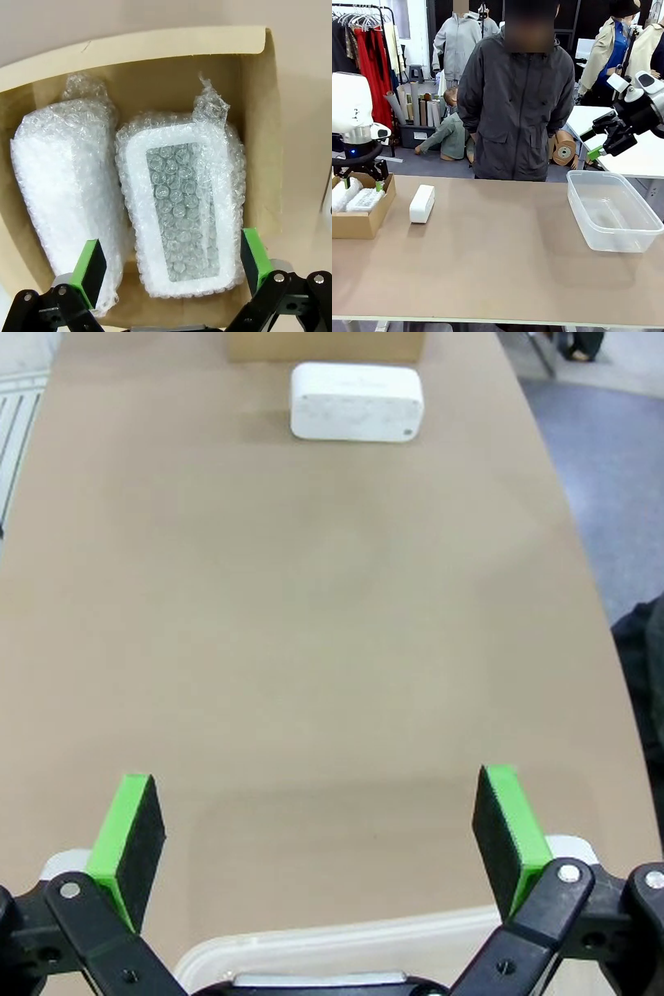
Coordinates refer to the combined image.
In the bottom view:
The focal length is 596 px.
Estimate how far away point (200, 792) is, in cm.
44.5
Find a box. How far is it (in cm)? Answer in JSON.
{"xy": [354, 401], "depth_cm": 57.3}
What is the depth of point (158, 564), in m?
0.54
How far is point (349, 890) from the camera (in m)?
0.42
